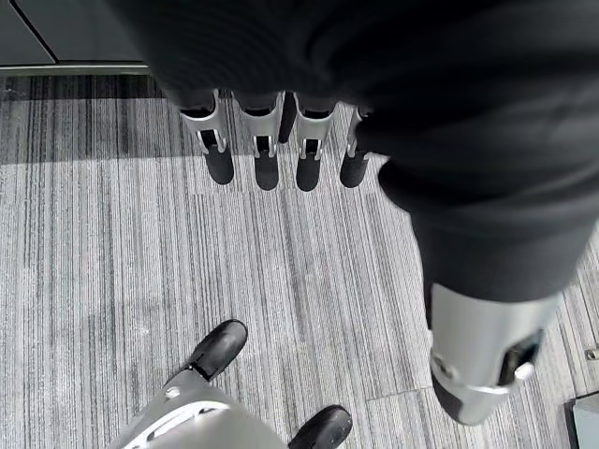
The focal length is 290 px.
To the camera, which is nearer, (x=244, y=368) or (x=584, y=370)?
(x=244, y=368)

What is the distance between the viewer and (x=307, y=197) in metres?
0.67

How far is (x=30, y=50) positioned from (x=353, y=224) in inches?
22.95

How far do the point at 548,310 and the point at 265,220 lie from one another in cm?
59.8

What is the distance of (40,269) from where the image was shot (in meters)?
0.56

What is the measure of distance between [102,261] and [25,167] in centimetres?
24.9

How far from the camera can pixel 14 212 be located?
0.57 m

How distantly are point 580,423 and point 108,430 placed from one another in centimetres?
97.8

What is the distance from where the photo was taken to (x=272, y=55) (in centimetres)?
6.2

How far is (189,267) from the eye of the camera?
59.8cm

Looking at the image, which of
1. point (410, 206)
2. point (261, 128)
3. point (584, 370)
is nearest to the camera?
point (410, 206)

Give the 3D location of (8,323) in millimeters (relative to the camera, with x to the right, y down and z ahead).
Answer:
(-541, 148, 527)

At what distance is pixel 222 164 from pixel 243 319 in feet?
1.62

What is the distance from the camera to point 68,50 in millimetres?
346

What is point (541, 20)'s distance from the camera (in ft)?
0.12

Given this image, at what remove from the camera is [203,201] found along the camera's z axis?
0.63 metres

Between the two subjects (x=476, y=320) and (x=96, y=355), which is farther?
(x=96, y=355)

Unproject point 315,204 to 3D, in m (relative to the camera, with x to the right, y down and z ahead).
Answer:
(0.021, -0.086, 0.671)

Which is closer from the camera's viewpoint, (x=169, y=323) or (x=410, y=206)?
(x=410, y=206)

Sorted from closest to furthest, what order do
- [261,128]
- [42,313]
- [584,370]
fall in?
[261,128], [42,313], [584,370]

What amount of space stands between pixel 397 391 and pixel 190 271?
0.50 m

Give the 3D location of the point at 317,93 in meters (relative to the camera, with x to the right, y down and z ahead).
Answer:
(0.003, -0.037, 0.073)

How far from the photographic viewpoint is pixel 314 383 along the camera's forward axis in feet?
1.97
